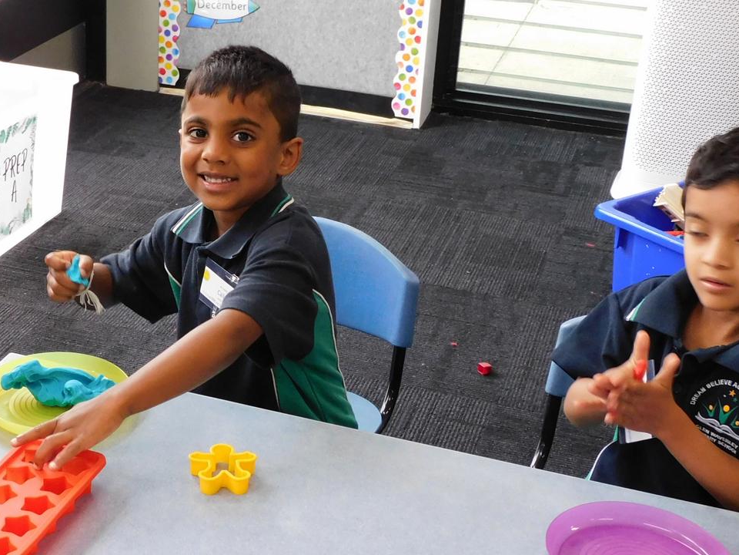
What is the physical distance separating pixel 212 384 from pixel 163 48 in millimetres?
2719

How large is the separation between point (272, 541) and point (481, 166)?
250 centimetres

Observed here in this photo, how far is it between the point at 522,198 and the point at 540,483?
7.09 feet

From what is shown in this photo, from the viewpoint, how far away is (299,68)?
11.8ft

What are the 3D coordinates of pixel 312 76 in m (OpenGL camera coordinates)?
(-0.21, 0.74, -3.60)

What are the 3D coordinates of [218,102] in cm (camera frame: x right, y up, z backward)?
(-18, 20, -115)

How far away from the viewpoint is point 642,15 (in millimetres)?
3497

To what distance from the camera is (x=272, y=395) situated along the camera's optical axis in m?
1.17

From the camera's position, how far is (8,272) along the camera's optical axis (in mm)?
2440

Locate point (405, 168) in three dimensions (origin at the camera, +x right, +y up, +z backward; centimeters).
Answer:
(12, 35, -316)

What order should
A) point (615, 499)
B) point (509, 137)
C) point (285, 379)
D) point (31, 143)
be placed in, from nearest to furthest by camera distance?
point (615, 499) < point (285, 379) < point (31, 143) < point (509, 137)

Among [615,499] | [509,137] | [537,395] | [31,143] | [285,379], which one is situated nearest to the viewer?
[615,499]

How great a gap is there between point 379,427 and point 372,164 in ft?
6.28

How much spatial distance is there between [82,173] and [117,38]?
0.89 metres

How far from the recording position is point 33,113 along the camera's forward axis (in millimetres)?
2417

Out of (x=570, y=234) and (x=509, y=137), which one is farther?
(x=509, y=137)

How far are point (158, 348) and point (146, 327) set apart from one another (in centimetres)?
9

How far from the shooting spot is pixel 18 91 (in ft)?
8.31

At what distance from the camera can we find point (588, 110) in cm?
353

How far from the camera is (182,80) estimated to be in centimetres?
373

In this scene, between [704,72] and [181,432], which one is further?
[704,72]

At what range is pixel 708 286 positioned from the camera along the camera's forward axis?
3.35 feet

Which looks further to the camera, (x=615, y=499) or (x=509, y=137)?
(x=509, y=137)
